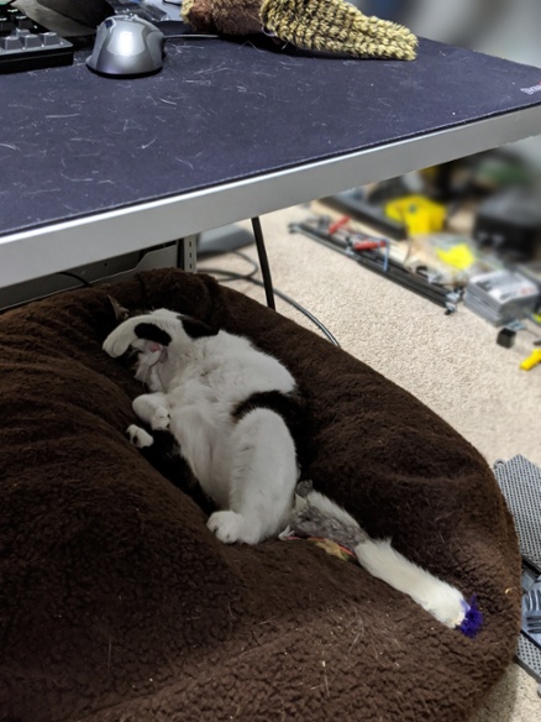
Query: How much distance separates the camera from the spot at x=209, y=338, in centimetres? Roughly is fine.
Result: 143 cm.
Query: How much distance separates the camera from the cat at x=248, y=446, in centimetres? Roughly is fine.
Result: 131 cm.
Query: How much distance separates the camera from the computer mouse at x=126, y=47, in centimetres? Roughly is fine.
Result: 109 cm.
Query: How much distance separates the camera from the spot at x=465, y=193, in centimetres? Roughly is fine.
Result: 176 cm.
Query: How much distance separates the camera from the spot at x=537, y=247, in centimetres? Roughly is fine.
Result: 175 cm.
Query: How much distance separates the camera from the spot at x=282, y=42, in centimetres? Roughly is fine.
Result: 118 cm.
